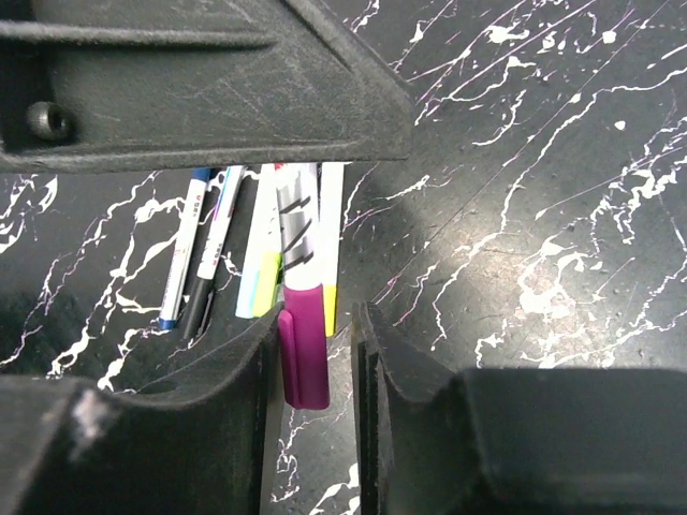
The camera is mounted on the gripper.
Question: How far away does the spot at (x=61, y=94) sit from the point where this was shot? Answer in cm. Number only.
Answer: 8.3

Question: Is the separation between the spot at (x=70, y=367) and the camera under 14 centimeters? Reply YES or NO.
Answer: NO.

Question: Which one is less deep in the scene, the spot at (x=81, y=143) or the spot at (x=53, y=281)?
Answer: spot at (x=81, y=143)

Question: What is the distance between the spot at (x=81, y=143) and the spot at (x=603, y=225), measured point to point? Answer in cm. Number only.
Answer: 23.3

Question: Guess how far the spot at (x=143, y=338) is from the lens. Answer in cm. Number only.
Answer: 28.7

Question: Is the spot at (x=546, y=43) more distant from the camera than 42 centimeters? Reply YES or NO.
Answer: NO.

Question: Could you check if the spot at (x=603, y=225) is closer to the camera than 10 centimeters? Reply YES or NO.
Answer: NO.

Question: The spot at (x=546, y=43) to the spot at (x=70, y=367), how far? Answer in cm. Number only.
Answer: 37.4

